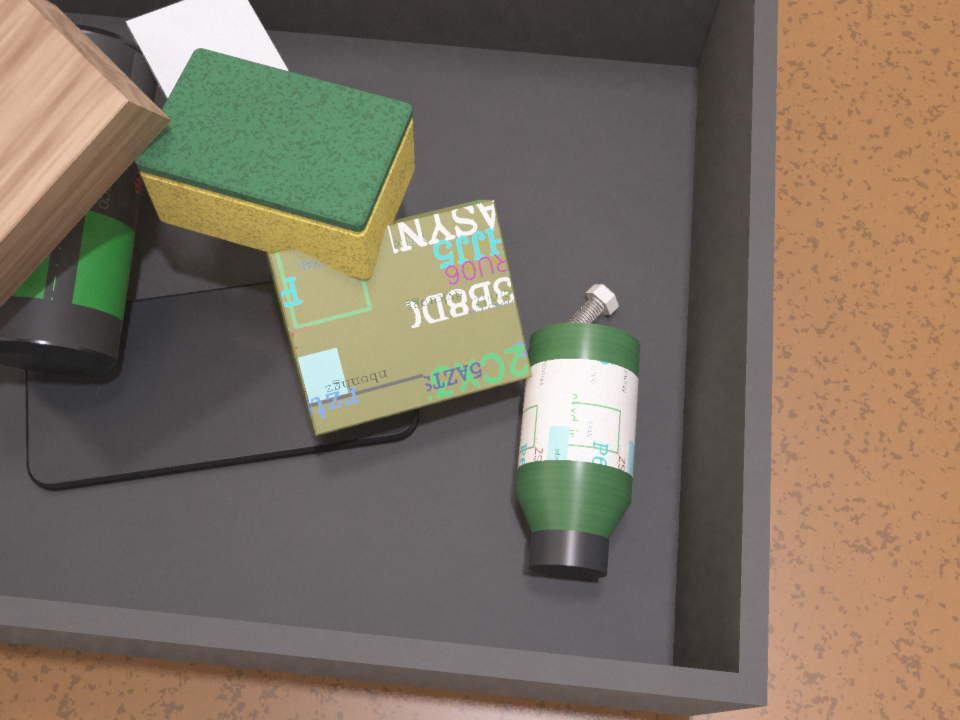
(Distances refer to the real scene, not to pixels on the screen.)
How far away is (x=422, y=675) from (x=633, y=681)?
7.0 centimetres

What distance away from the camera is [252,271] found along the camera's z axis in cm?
48.3

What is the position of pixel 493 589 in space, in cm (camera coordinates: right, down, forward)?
(0.5, 9.2, 43.8)

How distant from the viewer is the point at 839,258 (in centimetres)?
48.9

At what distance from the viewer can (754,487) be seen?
0.332 metres

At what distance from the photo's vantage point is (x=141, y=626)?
0.319m

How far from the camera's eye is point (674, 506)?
449 millimetres

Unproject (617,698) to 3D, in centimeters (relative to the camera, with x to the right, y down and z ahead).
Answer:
(4.5, 11.0, 35.6)

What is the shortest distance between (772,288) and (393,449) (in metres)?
0.177

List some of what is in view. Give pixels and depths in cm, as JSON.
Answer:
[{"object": "sponge", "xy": [280, 161], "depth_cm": 38.5}, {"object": "box", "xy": [404, 319], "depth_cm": 41.7}]

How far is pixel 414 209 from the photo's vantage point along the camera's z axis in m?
0.493

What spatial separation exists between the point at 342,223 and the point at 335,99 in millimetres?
52

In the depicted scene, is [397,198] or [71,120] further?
[397,198]

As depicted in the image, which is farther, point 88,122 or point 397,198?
point 397,198

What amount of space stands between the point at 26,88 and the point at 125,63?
0.095 meters

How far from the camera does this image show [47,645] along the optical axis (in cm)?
41.7

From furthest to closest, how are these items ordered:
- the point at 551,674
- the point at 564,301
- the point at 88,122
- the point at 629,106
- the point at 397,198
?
the point at 629,106 → the point at 564,301 → the point at 397,198 → the point at 88,122 → the point at 551,674

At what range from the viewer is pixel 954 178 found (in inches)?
19.76
